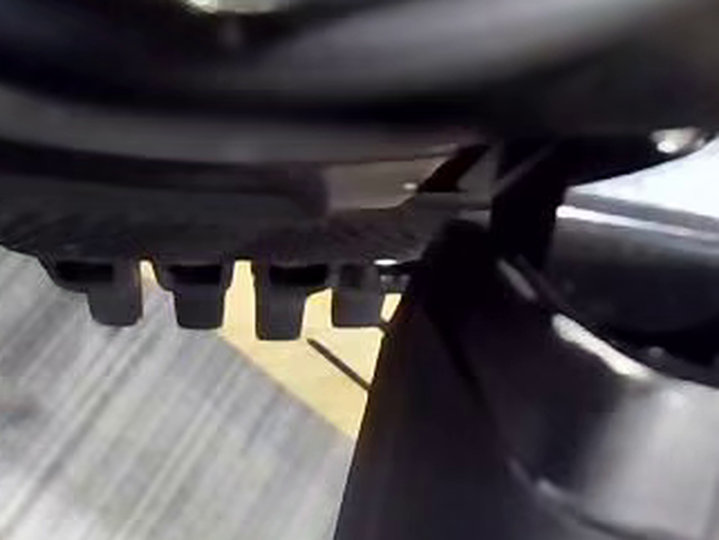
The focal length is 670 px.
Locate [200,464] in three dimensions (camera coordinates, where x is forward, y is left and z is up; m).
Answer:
(0.612, 0.150, -0.185)

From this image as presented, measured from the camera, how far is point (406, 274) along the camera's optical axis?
3.89 inches

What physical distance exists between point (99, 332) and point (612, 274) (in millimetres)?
579

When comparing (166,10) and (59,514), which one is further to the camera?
(59,514)

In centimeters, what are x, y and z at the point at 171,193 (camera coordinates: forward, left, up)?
(6.1, 1.7, 0.7)

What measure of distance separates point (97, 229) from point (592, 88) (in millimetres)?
49

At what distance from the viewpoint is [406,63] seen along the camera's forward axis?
0.160 feet

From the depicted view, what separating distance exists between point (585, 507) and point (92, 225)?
0.053 m

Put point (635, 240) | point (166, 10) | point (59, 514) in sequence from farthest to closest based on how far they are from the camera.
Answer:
point (59, 514) > point (635, 240) > point (166, 10)

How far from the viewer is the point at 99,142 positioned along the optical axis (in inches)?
2.00

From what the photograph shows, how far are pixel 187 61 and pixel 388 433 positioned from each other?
0.135 ft

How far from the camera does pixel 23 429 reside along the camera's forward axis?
52.8cm

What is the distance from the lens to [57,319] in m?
0.563

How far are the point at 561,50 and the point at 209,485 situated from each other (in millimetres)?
625

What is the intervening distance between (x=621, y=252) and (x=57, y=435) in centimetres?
57.4

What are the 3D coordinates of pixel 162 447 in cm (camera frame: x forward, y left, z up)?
(59.4, 18.2, -16.4)

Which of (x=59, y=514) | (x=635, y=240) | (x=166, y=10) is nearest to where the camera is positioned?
(x=166, y=10)

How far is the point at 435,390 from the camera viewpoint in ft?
0.207

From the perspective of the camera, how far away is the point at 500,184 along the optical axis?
0.223ft

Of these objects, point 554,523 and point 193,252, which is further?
point 193,252

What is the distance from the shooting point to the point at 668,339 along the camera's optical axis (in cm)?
6.8

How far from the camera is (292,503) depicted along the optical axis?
66.0 cm

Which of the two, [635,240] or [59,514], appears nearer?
[635,240]
